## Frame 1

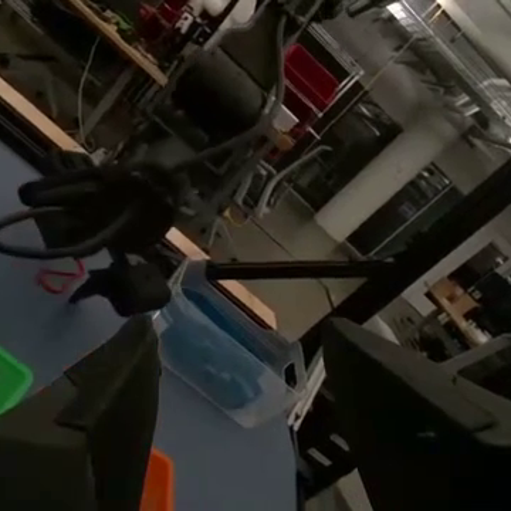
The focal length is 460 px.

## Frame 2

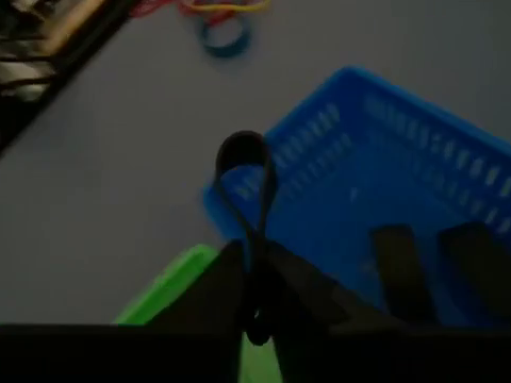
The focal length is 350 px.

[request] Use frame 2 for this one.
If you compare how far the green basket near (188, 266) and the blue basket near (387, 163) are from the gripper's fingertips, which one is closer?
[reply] the green basket
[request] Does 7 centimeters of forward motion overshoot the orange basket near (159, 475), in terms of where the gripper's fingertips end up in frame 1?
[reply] no
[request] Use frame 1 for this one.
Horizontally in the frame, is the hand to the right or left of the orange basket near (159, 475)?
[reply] right
